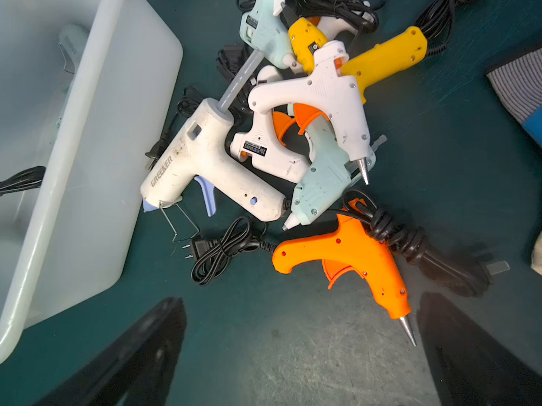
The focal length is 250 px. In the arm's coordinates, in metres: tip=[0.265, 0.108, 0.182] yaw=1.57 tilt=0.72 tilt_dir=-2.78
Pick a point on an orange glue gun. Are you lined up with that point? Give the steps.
Orange glue gun: at (347, 251)
Spot straight below the gripper: (347, 260)
Error right in the image ~ 0.001 m
Error up in the image ~ 0.009 m
Image right, in the arm's axes = (cos(yaw), sin(yaw)) = (cos(1.57), sin(1.57)) = (0.001, 1.000)
Image up, in the arm's axes = (-sin(yaw), cos(yaw)) = (-1.000, 0.001)
Move = error right * image right + error up * image up = 0.001 * (0.001, 1.000) + 0.009 * (-1.000, 0.001) = (-0.009, 0.001) m
New position = tip + move = (0.265, 0.108) + (-0.009, 0.001) = (0.256, 0.109) m
Length of the move = sqrt((-0.009)**2 + 0.001**2) = 0.009 m
Lined up (within 0.02 m)? 0.009 < 0.02, so yes
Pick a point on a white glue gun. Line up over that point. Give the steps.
White glue gun: at (194, 154)
Spot straight below the gripper: (347, 260)
Error right in the image ~ -0.162 m
Error up in the image ~ 0.103 m
Image right, in the arm's axes = (cos(yaw), sin(yaw)) = (cos(1.57), sin(1.57)) = (0.001, 1.000)
Image up, in the arm's axes = (-sin(yaw), cos(yaw)) = (-1.000, 0.001)
Move = error right * image right + error up * image up = -0.162 * (0.001, 1.000) + 0.103 * (-1.000, 0.001) = (-0.103, -0.162) m
New position = tip + move = (0.265, 0.108) + (-0.103, -0.162) = (0.162, -0.054) m
Length of the move = sqrt((-0.103)**2 + (-0.162)**2) = 0.192 m
Lined up before the move (within 0.02 m)? 0.192 >= 0.02, so no
